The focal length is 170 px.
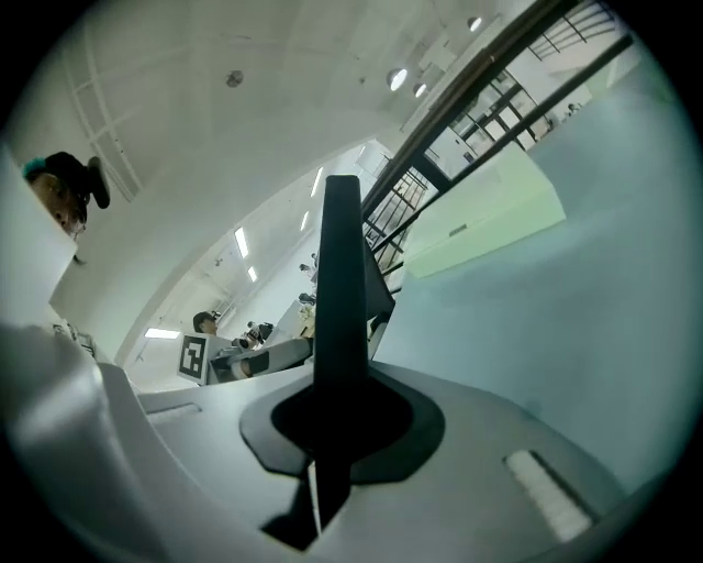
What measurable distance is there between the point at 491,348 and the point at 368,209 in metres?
0.755

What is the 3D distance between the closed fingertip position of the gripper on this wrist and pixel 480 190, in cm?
35.9

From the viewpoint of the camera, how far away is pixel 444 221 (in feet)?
1.019

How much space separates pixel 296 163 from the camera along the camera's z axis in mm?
2306

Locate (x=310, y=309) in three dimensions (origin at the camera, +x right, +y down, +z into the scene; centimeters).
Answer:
(-33.4, 27.4, 138.0)

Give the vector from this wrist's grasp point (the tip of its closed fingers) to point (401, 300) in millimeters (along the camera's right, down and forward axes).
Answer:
(137, 5, 292)

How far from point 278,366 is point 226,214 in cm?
219.3

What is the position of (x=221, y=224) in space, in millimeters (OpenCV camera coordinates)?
(-1499, -616, 1612)

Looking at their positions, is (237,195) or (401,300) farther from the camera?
(237,195)

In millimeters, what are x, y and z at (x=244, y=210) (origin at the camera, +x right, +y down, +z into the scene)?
(-1330, -848, 1814)

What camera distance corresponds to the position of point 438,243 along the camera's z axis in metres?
0.285

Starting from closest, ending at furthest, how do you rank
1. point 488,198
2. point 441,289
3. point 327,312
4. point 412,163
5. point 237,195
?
point 327,312, point 488,198, point 441,289, point 412,163, point 237,195

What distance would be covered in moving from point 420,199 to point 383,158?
1.932 m

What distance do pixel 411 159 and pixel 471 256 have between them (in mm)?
474

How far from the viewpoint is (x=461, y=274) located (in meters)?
0.263

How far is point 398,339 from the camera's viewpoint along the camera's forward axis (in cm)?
31.1

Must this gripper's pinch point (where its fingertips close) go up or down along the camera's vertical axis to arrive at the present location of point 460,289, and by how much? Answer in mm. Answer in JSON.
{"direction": "up", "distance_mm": 32}

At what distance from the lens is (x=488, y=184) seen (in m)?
0.228

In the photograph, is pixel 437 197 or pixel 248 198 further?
pixel 248 198

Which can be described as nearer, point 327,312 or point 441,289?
point 327,312

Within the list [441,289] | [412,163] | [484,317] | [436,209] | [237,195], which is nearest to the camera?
[484,317]

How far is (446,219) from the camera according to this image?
30.6 centimetres

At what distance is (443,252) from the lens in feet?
0.943

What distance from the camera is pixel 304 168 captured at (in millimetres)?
2427

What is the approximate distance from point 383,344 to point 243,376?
0.271 meters

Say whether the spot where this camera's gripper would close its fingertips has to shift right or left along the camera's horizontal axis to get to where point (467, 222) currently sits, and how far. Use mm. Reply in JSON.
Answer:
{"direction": "right", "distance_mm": 204}

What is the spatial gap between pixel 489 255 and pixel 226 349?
43.0 centimetres
